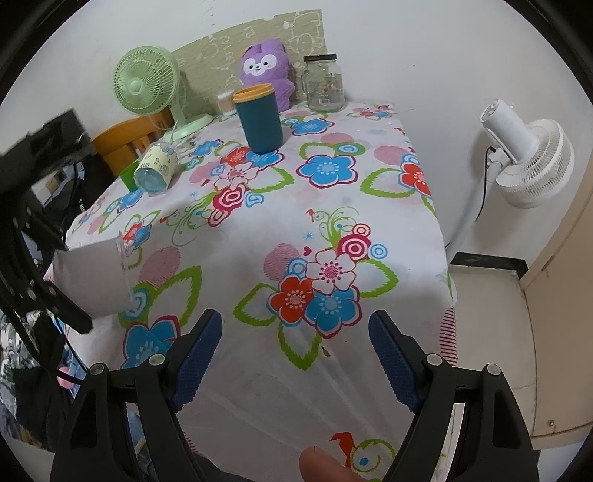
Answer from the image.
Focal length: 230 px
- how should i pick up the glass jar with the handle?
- grip it gently but firmly and keep it upright, since glass can crack or slip.
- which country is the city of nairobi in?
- nairobi is in kenya.
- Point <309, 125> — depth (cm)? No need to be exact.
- Looks like 40 centimetres.
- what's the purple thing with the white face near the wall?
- it's a purple plush toy.
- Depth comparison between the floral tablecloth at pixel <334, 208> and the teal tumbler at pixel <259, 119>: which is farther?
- The teal tumbler.
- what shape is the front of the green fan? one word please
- round
